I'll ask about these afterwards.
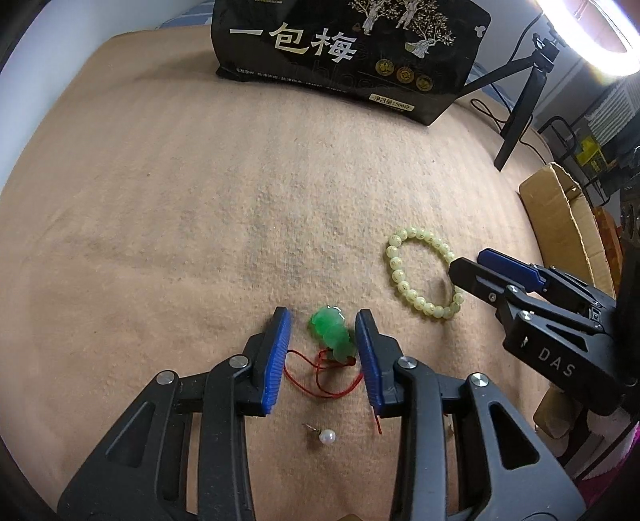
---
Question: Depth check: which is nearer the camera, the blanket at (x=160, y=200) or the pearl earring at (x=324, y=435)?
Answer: The pearl earring.

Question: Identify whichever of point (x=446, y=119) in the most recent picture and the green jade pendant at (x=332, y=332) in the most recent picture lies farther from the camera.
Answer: Point (x=446, y=119) in the most recent picture is deeper.

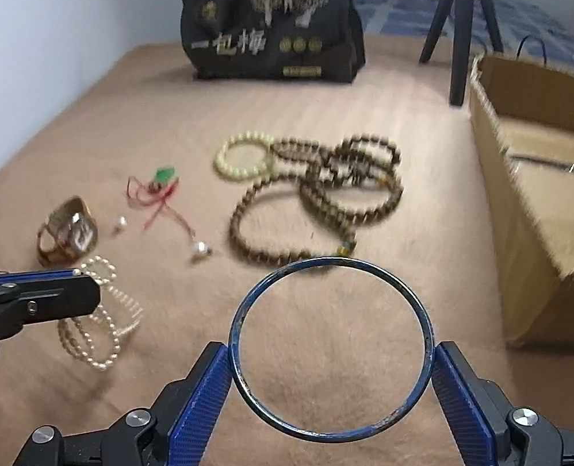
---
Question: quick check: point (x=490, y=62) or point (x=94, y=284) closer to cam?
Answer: The nearer one is point (x=94, y=284).

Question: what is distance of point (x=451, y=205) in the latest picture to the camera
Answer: I'd say 216 mm.

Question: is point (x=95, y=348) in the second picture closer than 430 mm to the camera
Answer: Yes.

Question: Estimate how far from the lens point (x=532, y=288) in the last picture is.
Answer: 119 mm, roughly.

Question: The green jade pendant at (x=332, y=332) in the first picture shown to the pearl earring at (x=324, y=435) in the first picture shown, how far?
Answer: Around 55 mm.

